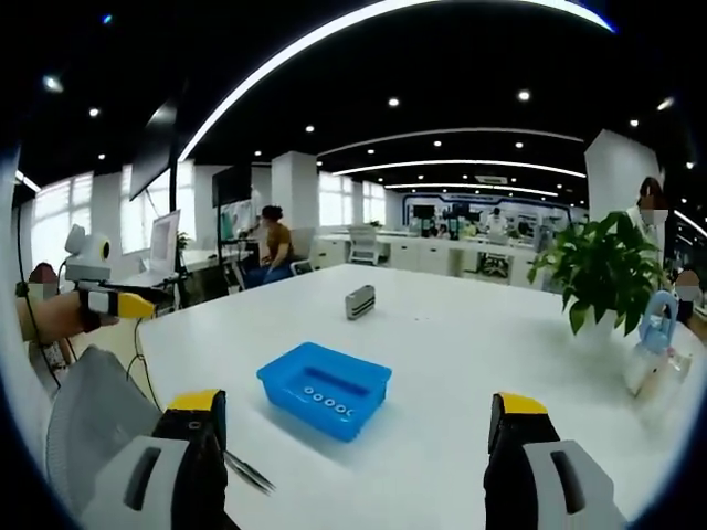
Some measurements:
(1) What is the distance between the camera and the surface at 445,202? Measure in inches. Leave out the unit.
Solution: 222.8
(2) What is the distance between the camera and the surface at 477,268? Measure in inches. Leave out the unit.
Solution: 176.8
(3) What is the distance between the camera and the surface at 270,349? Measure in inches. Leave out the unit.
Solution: 18.2
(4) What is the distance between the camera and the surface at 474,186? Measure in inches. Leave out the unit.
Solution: 205.4
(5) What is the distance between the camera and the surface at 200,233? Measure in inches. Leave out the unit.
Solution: 145.3
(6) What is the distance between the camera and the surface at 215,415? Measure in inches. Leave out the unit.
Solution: 3.1
